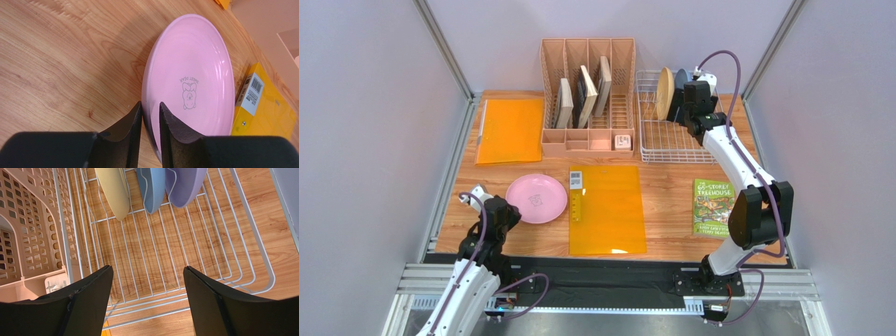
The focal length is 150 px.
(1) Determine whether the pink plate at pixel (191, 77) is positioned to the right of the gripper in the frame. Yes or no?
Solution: yes
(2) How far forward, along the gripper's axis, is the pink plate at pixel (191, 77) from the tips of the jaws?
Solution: Something like 6.2 centimetres.
